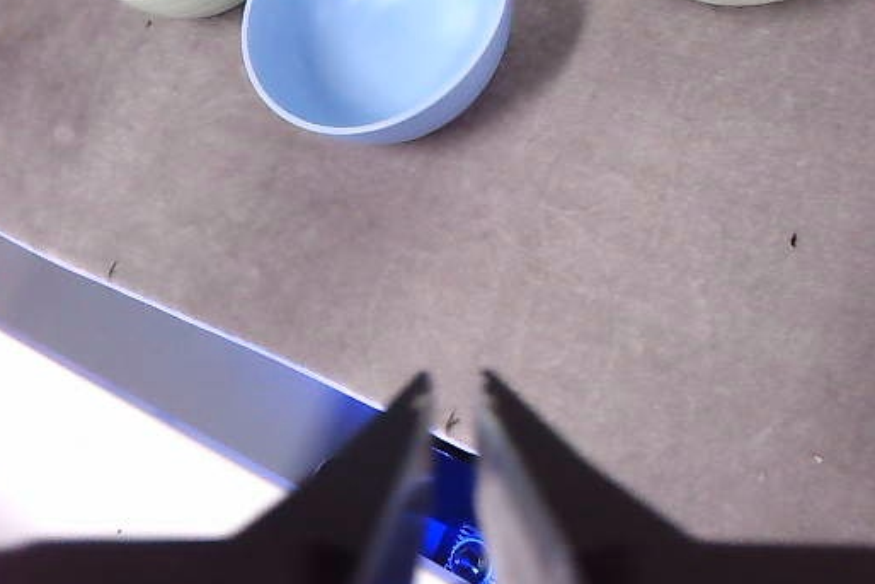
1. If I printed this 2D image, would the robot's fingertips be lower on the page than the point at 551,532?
No.
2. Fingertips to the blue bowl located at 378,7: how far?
I'd put it at 320 mm.
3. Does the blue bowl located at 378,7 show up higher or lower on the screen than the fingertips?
The blue bowl located at 378,7 is higher in the photo.
